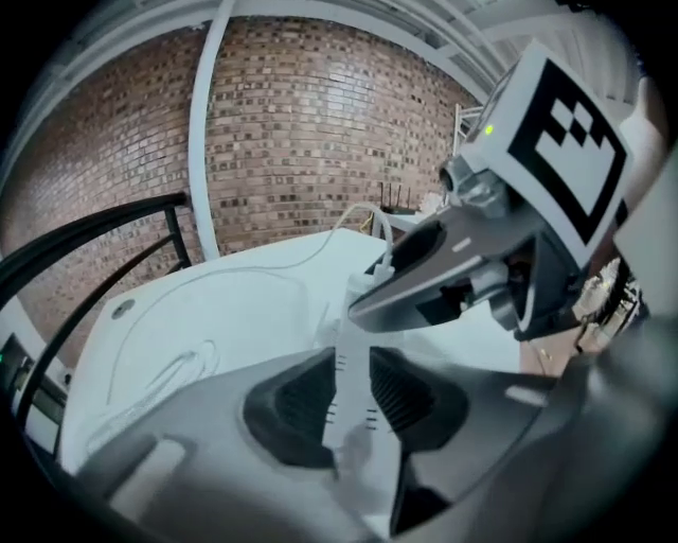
* **the surface at (x=349, y=168) range from camera (mm):** 1036
* **the surface at (x=303, y=234) range from camera (mm):** 1149
* **the surface at (x=473, y=344) range from camera (mm):** 165
* **the surface at (x=295, y=182) range from camera (mm):** 964
* **the surface at (x=293, y=319) range from camera (mm):** 207
* **the surface at (x=306, y=266) range from camera (mm):** 342
* **the surface at (x=216, y=197) distance to camera (mm):** 817
